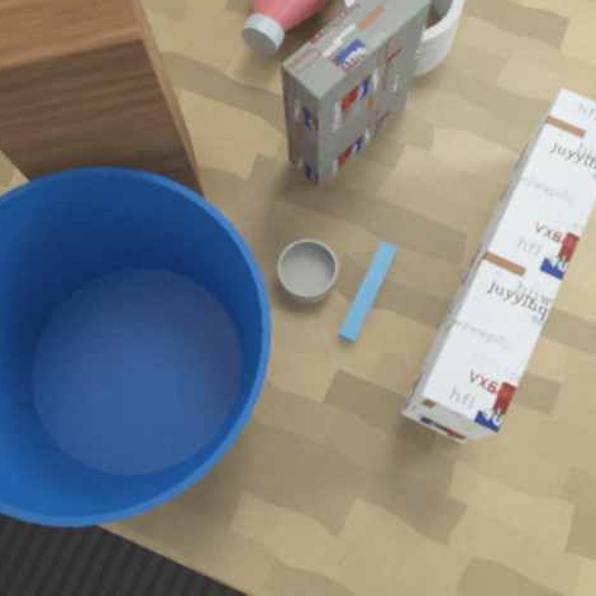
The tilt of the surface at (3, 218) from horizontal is 78°.
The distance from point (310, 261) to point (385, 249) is 55 millimeters.
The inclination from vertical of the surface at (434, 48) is 0°.
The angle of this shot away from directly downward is 15°.
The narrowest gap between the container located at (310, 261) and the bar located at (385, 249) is 18 millimeters.
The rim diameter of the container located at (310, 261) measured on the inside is 39 millimeters.
